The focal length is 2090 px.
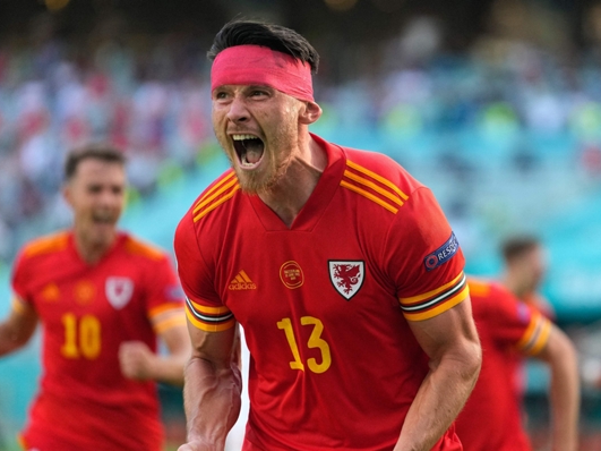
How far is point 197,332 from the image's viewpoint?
801 centimetres

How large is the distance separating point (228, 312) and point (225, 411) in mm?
407

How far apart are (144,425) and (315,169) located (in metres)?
4.91

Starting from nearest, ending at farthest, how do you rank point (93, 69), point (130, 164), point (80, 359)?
point (80, 359)
point (130, 164)
point (93, 69)

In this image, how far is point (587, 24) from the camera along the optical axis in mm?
45904

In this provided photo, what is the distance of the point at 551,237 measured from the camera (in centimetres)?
3219

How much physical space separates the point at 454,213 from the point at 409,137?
3.77 metres

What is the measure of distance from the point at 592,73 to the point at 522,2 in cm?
833

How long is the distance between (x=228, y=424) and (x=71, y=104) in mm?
33860

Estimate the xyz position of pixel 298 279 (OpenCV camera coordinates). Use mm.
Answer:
(-8, 190, 7367)

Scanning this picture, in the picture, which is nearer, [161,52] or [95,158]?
[95,158]

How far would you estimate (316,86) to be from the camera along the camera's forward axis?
40.0 m

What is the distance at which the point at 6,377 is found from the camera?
103 ft

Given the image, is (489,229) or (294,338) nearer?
(294,338)

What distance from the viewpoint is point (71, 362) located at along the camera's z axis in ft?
39.6

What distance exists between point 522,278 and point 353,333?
7.18m

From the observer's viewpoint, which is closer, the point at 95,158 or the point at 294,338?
the point at 294,338

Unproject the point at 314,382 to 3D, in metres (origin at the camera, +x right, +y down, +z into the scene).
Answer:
(0.05, 0.56, 7.49)

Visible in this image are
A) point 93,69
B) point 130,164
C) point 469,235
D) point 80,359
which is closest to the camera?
point 80,359

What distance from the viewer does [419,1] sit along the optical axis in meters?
48.5

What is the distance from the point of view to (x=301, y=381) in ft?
24.7

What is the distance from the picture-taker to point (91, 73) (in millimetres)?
44523

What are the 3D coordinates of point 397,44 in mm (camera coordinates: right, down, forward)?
(2045, -3794, 43896)
